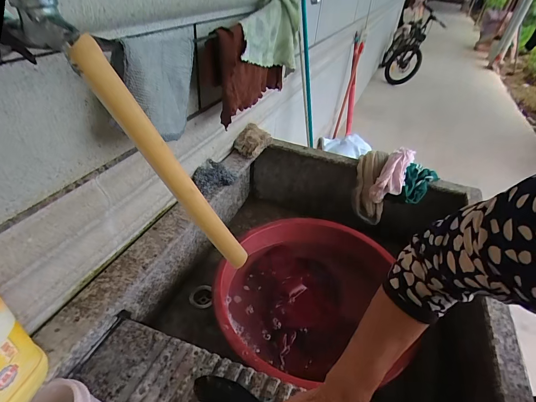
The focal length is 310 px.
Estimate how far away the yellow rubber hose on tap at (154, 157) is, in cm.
27.9
